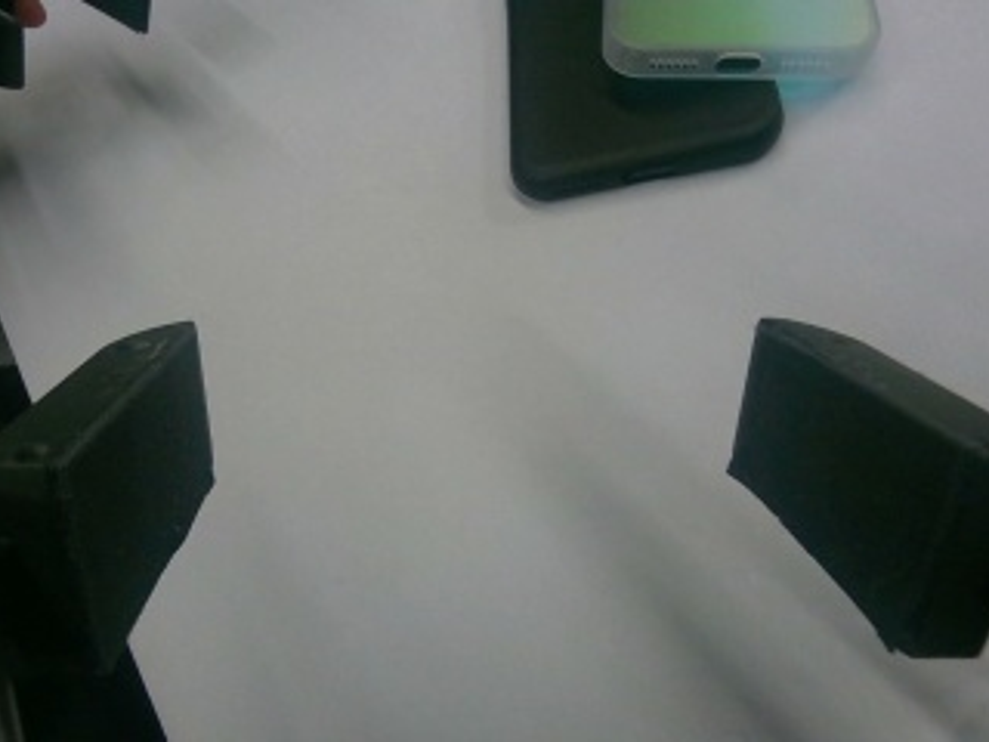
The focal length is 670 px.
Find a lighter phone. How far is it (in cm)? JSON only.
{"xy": [740, 32], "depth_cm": 18.9}
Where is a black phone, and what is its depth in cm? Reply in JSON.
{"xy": [613, 131], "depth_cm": 20.0}
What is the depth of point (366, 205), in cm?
23.6
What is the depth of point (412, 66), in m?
0.266
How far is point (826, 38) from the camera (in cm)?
18.5
